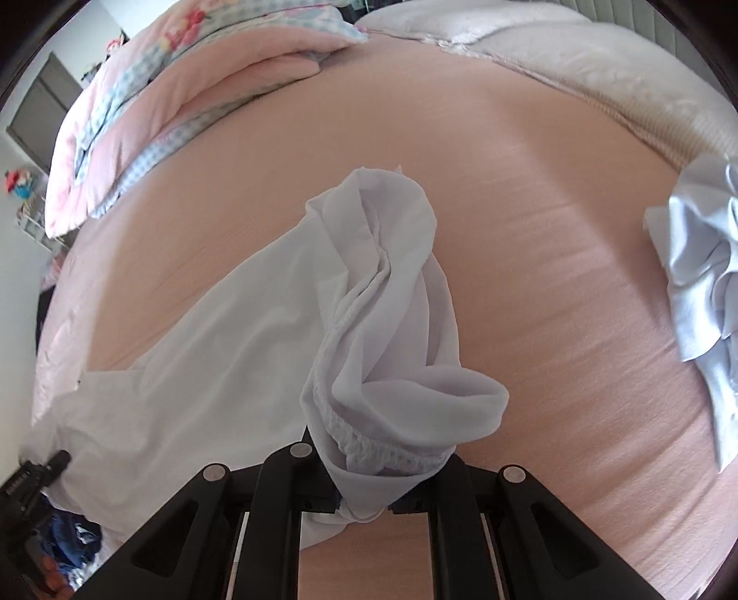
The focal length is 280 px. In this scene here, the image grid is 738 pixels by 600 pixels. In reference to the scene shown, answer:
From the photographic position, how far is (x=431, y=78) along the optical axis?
0.259 meters

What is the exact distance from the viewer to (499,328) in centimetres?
13.2

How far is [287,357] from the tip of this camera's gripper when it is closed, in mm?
49

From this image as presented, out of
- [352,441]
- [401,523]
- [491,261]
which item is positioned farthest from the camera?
[491,261]

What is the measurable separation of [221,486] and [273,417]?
0.242 feet

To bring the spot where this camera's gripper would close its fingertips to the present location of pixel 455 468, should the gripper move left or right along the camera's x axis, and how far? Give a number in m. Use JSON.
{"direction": "right", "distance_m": 0.024}

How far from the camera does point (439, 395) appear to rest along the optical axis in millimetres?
72

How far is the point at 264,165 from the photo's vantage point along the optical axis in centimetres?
26.6

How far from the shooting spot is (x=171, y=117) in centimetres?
34.9

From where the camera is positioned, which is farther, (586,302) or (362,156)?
(362,156)

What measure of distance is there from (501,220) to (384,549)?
189 millimetres

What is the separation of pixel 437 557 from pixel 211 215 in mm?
326

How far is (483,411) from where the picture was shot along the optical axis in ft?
0.230

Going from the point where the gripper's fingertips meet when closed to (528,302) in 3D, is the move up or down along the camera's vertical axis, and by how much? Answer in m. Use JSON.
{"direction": "up", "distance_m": 0.047}

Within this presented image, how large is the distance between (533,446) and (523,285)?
8.1 cm

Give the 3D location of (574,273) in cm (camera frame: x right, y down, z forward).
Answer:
(11.3, -2.7, 12.7)

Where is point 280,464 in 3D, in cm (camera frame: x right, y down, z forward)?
(-2.6, 4.1, 7.4)

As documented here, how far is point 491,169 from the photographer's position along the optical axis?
0.173 metres

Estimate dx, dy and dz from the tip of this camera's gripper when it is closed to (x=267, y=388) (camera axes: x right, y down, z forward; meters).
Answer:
(-0.054, -0.002, 0.013)

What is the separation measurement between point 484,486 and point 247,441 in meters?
0.119

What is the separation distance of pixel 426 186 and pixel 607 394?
0.559 ft

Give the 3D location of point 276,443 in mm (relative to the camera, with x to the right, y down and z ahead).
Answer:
(-46, 60, 129)

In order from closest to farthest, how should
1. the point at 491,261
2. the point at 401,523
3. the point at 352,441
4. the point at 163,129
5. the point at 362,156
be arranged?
1. the point at 352,441
2. the point at 401,523
3. the point at 491,261
4. the point at 362,156
5. the point at 163,129

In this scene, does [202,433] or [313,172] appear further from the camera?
[313,172]

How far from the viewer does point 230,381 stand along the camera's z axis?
0.492 ft

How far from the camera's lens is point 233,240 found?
0.745ft

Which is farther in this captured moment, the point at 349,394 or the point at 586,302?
the point at 586,302
